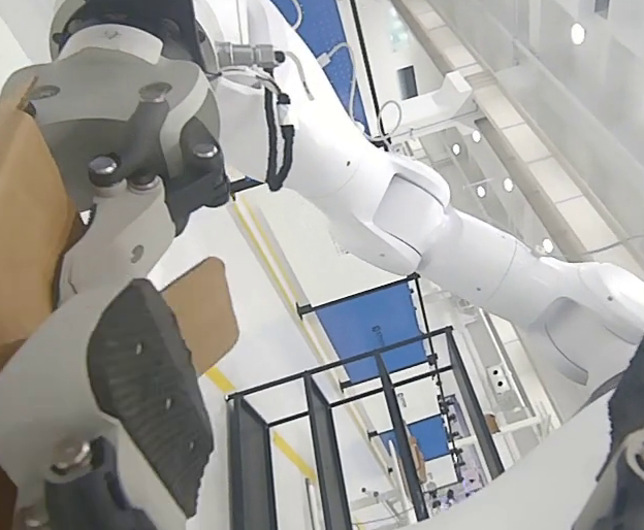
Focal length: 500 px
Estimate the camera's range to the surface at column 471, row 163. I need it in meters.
6.481 m.

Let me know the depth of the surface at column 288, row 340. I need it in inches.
151.7 in.

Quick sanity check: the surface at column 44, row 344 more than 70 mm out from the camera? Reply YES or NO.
YES.

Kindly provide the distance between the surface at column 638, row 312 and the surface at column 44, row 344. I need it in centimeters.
55.1 cm.

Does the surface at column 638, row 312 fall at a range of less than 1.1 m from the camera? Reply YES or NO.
YES.

